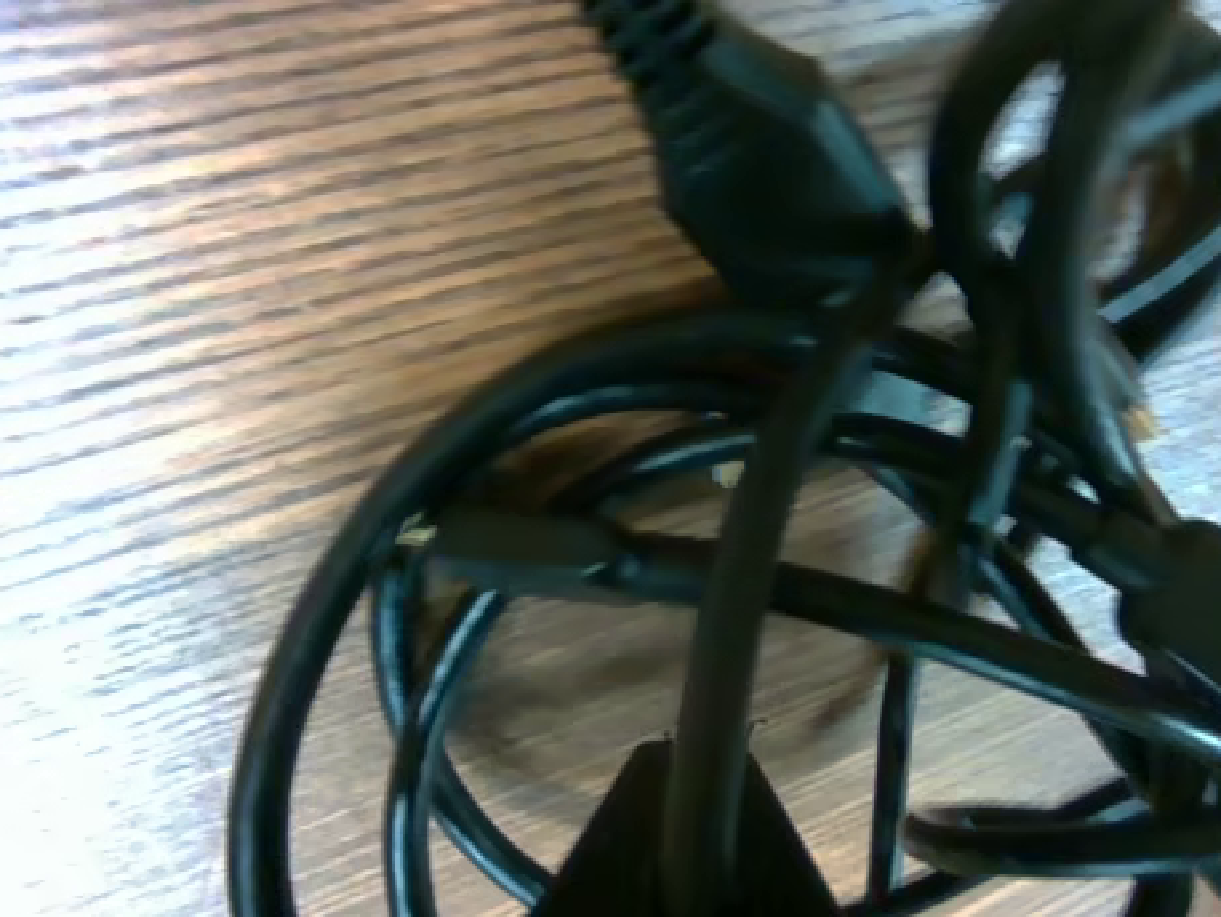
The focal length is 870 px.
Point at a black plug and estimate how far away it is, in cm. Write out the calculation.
Location: (782, 195)
Edges: (662, 182), (828, 80)
Size in the image = √((828 - 662)² + (182 - 80)²) = 195 px
Real size ≈ 1.9 cm
Depth = focal length × real size / size in the image = 870 × 1.9 / 195 = 8.5 cm
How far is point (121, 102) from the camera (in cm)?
7.6
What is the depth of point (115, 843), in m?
0.11
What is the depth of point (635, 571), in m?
0.09
